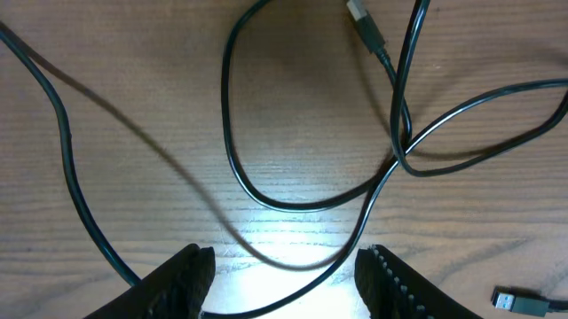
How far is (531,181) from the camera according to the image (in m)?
0.21

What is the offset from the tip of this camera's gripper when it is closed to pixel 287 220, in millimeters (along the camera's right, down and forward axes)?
(2, 8, 104)

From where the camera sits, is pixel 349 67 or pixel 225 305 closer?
pixel 349 67

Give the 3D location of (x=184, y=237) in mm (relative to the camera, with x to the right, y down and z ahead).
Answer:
(-70, 54, 197)

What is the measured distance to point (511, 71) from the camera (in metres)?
0.19

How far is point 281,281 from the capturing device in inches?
8.14

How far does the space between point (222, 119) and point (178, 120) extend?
0.03 meters

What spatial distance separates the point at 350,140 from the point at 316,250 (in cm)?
8.1

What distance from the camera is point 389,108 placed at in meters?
0.19

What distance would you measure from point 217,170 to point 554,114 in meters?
0.23

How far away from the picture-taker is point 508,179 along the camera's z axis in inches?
8.05

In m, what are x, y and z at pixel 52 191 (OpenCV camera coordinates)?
(-0.153, 0.021, 0.187)

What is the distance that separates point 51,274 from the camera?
196 mm

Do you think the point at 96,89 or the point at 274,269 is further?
the point at 274,269

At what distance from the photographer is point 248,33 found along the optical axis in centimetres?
17.8

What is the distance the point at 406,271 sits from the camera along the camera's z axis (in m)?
0.07

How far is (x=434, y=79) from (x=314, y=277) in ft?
0.53

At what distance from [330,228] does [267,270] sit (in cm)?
5.4

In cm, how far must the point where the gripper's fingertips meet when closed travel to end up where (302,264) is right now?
11.8

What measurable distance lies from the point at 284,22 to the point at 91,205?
0.17 meters

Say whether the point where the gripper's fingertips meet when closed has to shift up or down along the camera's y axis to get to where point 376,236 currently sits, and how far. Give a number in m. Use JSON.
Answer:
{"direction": "down", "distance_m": 0.021}

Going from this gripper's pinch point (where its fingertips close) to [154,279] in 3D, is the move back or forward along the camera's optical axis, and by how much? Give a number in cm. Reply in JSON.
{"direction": "back", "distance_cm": 2.6}

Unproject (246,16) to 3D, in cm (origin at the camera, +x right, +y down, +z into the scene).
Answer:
(-2.4, -8.8, 17.6)

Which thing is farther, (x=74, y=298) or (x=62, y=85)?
(x=74, y=298)

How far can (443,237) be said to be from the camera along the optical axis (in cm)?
20.9
